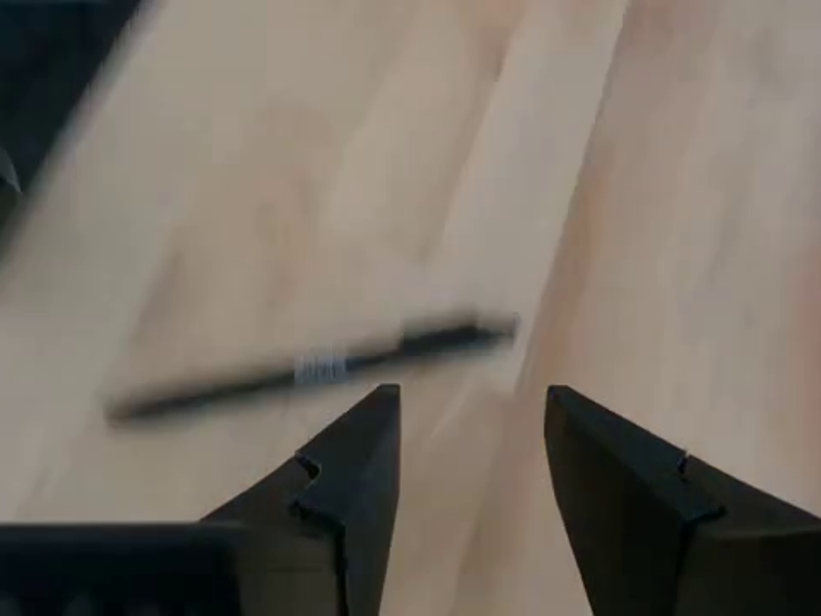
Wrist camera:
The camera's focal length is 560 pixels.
How far ahead, along the approach direction, is the black pen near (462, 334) from the gripper fingers, in m? Leave out the unit. Answer: 0.09
